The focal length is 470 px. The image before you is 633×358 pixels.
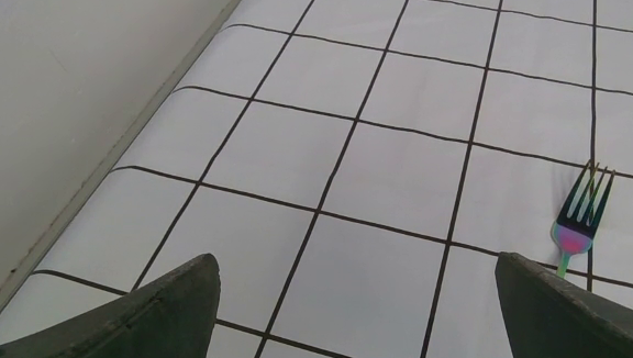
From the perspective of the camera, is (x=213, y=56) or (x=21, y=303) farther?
(x=213, y=56)

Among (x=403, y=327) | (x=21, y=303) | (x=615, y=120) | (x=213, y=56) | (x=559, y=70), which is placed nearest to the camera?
(x=403, y=327)

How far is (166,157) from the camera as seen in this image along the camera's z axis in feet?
1.094

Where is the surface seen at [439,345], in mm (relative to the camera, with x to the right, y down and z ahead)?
(64, 86, 235)

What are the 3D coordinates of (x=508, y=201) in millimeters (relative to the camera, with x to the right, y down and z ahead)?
(121, 14, 287)

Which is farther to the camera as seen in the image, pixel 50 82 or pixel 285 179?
pixel 50 82

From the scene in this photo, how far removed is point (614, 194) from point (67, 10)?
15.01 inches

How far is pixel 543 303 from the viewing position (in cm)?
10.6

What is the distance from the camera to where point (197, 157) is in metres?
0.331

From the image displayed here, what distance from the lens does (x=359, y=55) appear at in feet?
1.268

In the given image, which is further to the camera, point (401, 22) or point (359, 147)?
point (401, 22)

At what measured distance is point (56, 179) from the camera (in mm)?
358

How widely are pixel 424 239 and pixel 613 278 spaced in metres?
0.109

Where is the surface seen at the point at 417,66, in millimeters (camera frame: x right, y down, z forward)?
(80, -89, 373)

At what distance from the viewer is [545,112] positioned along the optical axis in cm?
33.1

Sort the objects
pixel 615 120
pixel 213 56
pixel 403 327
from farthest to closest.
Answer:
pixel 213 56 → pixel 615 120 → pixel 403 327

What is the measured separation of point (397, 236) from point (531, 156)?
11.3cm

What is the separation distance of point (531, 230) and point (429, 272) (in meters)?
0.070

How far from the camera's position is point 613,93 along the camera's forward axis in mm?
338

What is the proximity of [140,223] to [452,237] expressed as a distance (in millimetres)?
191

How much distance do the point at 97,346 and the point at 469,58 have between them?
0.355 metres

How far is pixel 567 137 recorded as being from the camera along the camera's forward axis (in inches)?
12.40

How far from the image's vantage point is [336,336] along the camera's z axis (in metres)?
0.244
